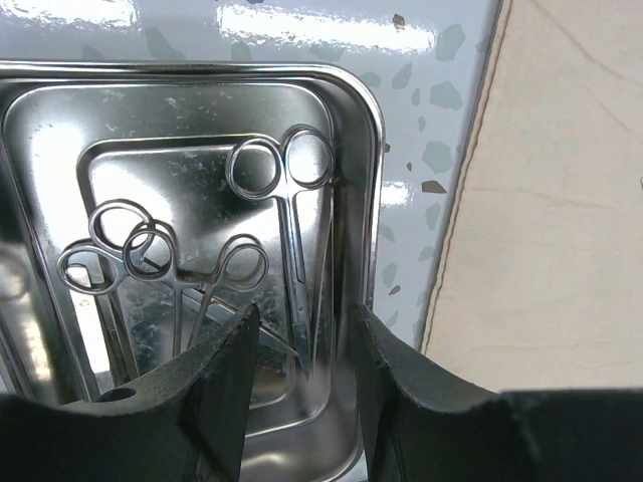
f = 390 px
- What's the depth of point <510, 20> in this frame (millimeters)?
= 199
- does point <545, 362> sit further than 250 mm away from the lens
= Yep.
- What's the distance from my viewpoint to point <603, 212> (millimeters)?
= 274
